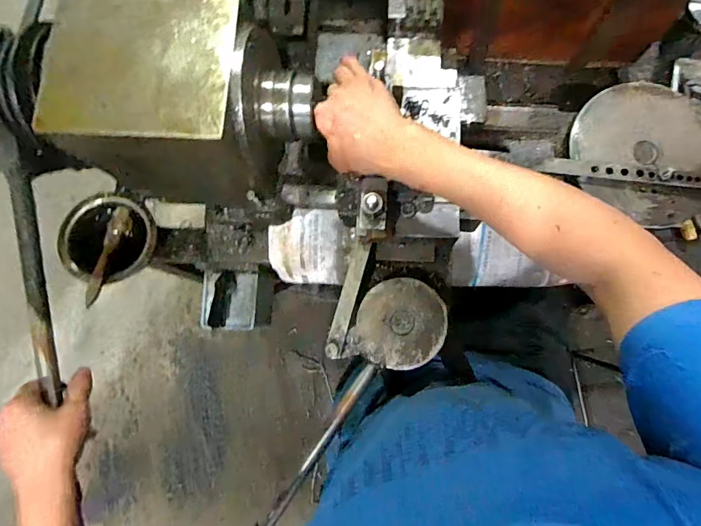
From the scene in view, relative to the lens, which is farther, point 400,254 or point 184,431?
point 184,431

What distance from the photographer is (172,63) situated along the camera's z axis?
0.411 meters

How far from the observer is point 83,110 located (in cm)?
41.2

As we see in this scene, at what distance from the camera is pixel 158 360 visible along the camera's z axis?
1.410 meters

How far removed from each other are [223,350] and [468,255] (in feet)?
3.272

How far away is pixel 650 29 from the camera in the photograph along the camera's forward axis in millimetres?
583

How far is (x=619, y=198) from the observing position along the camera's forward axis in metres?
0.499

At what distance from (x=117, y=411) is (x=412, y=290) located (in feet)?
4.209

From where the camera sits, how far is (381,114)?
39.3cm

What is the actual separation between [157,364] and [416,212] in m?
1.208

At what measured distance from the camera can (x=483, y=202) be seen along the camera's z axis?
356mm

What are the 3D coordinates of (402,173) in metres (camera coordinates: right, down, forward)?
(0.048, -0.081, 0.389)

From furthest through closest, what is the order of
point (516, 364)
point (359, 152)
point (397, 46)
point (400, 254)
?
point (516, 364), point (397, 46), point (400, 254), point (359, 152)

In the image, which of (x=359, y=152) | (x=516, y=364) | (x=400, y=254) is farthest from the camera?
(x=516, y=364)

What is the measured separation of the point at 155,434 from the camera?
4.496ft

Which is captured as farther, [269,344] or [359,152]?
[269,344]

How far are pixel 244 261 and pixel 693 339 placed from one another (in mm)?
594

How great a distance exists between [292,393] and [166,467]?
1.384 ft

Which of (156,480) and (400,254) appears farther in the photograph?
(156,480)

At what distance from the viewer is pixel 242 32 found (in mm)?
416

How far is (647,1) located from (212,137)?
0.573 m

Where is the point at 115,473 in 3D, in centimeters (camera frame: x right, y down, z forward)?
(-68.7, 62.0, 134.7)

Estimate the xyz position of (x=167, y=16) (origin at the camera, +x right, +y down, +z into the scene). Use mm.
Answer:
(-174, -238, 435)
